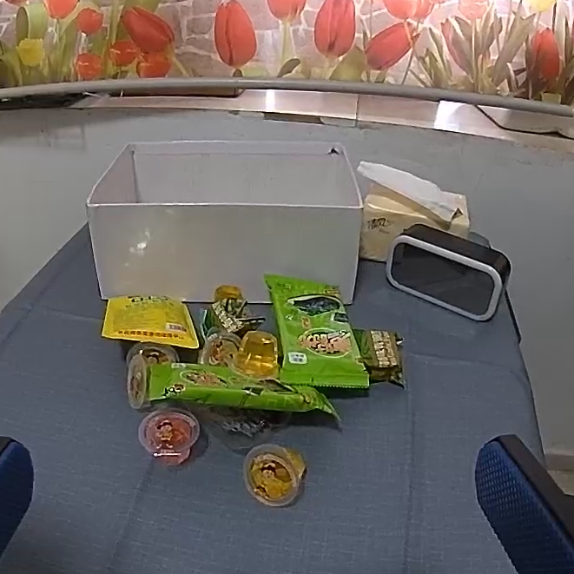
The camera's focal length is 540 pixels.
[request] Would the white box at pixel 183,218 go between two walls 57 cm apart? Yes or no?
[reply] yes
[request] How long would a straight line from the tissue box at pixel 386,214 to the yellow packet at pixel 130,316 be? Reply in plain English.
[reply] Straight-line distance, the tissue box at pixel 386,214 to the yellow packet at pixel 130,316: 32.4 cm.
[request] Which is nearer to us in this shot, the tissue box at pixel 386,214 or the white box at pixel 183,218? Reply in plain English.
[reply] Looking at the tissue box at pixel 386,214 and the white box at pixel 183,218, the camera sits closer to the white box.
